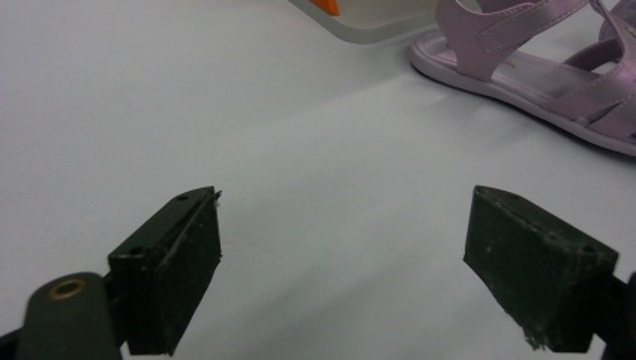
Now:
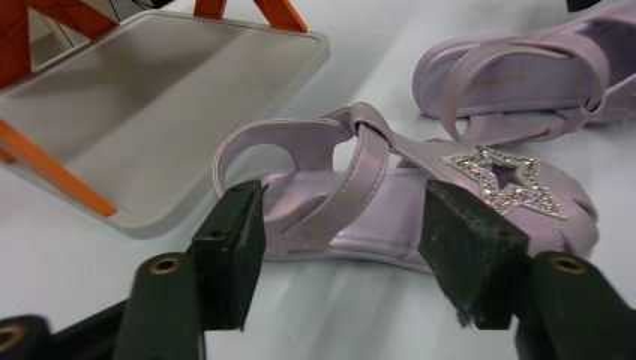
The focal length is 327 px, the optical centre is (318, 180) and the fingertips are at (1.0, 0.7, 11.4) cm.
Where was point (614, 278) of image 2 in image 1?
out of view
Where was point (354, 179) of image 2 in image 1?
[548, 6]
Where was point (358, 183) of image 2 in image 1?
[549, 10]
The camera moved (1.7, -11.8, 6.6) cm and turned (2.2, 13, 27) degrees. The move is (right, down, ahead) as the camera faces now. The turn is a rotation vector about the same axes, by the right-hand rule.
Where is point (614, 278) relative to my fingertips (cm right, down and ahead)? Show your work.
Match in image 1: out of view, so can't triangulate
Depth by eye ~ 15.4 cm
Right of the camera ~ 14.1 cm
Down from the camera ~ 4.7 cm
Offset = (right, down, depth) - fingertips = (14.1, 4.7, 15.4) - (1.0, 0.7, 11.4) = (13.1, 4.0, 4.0) cm
Between the fingers? no
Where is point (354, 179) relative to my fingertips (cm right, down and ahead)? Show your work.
Match in image 1: (548, 6)
Lens distortion: small
With the camera's turn undone = (548, 6) rotated by (-2.2, -13, -27) degrees = (364, -23)
Shift in y = -23 - 179 = -202 px
Pixels from centre = -23 - 180 = -203 px
Depth = (focal length * move down - pixels from centre * move ahead) / shift = (327 * (-11.8) - (-203) * 6.6) / (-202) = (-3858.6 - (-1339.8)) / (-202) = -2518.8 / (-202) = 12.5 cm
Right of the camera = (x - centre x) * depth / focal length = (354 - 318) * 12.5 / 327 = 1.4 cm
Down from the camera = (y - centre y) * depth / focal length = (179 - 180) * 12.5 / 327 = 0.0 cm
Offset = (right, down, depth) - fingertips = (1.4, 0.0, 12.5) - (1.0, 0.7, 11.4) = (0.4, -0.7, 1.1) cm
Between the fingers? maybe
